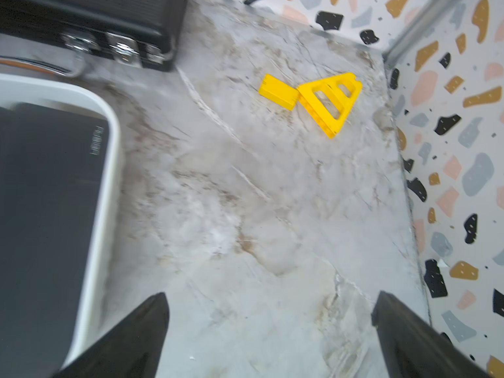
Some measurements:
- Quick sanity check: is the black case at pixel (39, 13) closer than 0.5m to the end effector tips? Reply YES or NO.
- YES
